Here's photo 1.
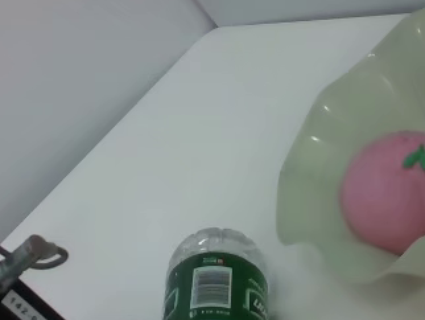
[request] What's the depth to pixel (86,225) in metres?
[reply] 0.730
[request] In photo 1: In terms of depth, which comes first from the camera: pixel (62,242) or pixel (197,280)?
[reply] pixel (197,280)
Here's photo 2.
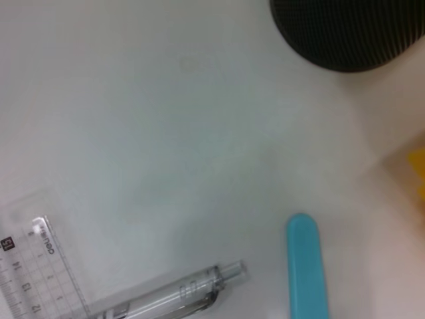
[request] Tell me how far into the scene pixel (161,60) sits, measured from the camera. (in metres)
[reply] 0.202
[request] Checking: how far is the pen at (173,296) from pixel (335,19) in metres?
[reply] 0.141
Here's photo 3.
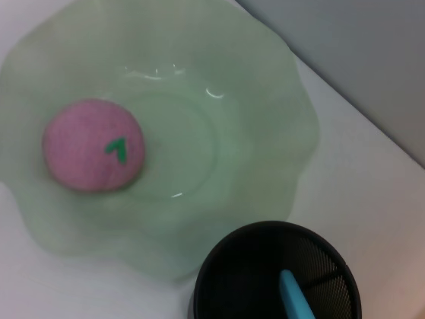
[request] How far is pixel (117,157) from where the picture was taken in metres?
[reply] 0.304
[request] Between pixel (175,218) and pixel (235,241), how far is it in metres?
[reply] 0.107
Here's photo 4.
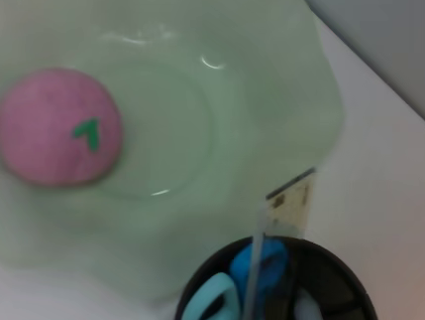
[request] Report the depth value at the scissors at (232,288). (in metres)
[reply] 0.234
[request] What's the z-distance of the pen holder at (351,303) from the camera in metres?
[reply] 0.246
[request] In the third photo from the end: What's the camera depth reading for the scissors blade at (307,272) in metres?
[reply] 0.187
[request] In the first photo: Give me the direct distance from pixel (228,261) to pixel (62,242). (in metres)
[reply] 0.335
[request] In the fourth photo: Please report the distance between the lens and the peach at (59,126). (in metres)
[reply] 0.305
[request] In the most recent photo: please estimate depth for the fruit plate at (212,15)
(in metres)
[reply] 0.370
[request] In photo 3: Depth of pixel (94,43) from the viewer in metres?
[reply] 0.350
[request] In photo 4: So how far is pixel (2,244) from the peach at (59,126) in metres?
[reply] 0.064
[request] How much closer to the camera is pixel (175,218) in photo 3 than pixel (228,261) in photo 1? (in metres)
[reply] 0.097
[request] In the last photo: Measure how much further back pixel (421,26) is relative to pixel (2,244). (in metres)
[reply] 0.054
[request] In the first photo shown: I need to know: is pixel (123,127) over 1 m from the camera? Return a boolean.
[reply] false
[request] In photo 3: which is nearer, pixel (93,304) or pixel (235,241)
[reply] pixel (235,241)
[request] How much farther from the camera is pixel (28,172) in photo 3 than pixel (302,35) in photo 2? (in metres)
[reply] 0.110
